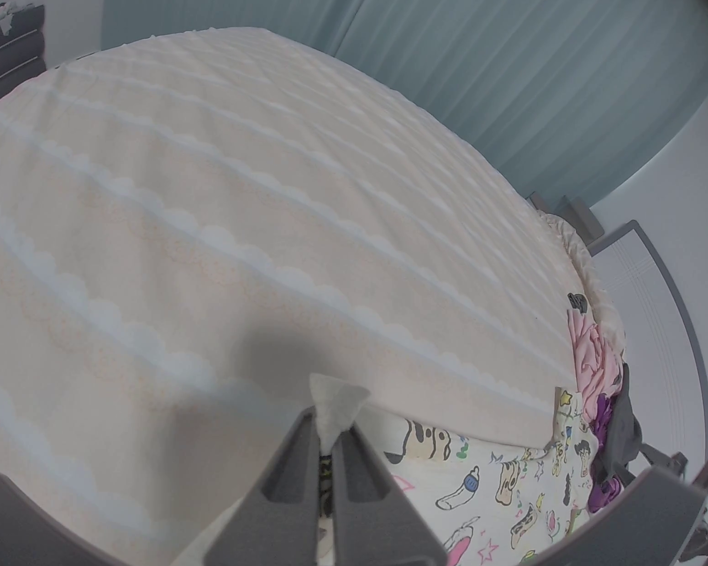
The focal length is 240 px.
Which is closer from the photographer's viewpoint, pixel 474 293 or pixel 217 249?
pixel 217 249

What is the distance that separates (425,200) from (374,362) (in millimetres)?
241

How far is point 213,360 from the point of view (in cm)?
10.2

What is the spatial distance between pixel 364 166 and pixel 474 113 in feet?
3.68

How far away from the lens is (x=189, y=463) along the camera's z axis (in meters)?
0.07

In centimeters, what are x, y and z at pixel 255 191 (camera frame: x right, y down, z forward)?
(-7.5, -7.3, 16.9)

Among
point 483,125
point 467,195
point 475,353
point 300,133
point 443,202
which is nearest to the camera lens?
point 475,353

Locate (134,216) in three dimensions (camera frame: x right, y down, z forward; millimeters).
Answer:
(-138, -44, 109)

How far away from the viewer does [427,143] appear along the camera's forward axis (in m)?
0.48

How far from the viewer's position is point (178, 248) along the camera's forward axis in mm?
118

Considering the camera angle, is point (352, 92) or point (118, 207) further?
point (352, 92)

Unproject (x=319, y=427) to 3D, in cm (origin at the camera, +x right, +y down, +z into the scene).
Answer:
(-1.1, 4.8, 7.0)

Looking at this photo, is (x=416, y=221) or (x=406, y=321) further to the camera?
(x=416, y=221)

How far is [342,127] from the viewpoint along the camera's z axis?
306mm

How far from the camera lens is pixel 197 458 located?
0.08 m

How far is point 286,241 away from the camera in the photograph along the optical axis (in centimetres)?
16.1

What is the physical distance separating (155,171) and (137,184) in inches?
0.76

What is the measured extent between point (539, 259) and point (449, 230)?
0.42 m

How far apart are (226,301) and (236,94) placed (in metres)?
0.29

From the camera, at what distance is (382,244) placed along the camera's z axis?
0.21m

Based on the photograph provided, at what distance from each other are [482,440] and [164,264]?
10.51 inches

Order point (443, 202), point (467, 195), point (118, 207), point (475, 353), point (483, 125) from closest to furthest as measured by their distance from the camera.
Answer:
point (118, 207)
point (475, 353)
point (443, 202)
point (467, 195)
point (483, 125)

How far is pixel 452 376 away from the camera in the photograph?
0.595 ft
